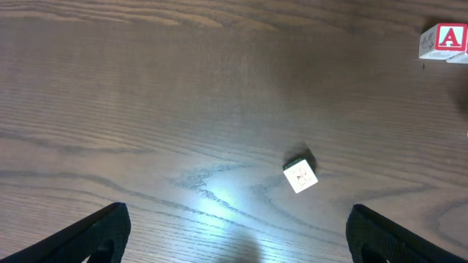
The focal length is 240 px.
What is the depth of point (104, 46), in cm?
35.0
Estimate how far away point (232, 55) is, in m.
0.322
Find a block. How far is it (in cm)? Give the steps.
Position in the image: (442, 40)
Endpoints: (443, 23), (443, 59)
Size in the image = 59 - 23 = 36 px
Actual size ≈ 4.0 cm
Distance from the camera = focal length * actual size / size in the image = 240 * 4.0 / 36 = 26.7 cm
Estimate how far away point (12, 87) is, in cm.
37.4
